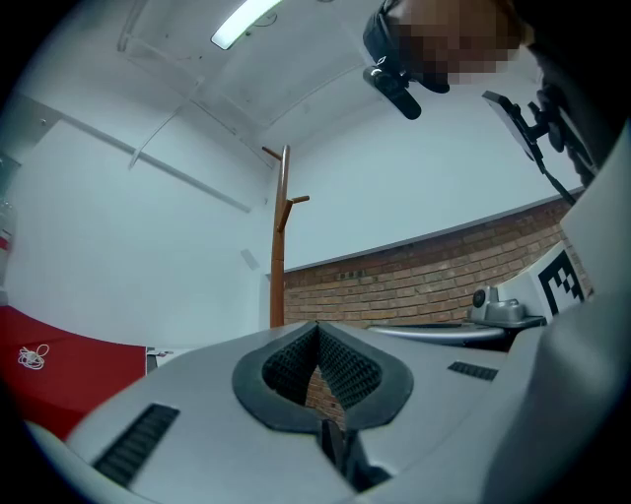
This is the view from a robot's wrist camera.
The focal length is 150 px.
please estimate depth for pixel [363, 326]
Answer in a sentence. The distance between the lens and pixel [363, 326] is 35.9 in.
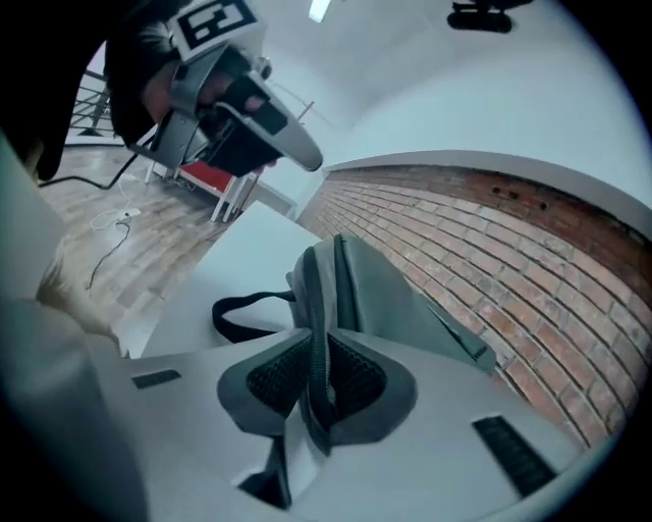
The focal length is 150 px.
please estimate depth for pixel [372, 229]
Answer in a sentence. The distance between the lens and pixel [372, 229] is 35.4 in.
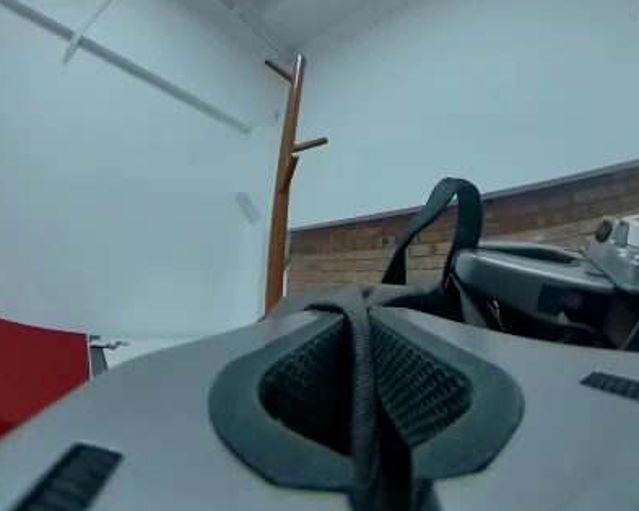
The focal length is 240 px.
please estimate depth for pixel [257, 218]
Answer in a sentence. The distance between the lens and pixel [257, 218] is 63.7 in.
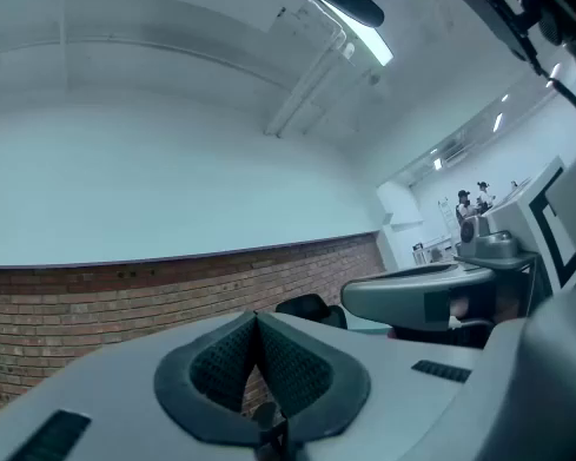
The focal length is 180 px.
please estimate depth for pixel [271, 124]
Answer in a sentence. The distance between the lens and pixel [271, 124] is 76.3 in.
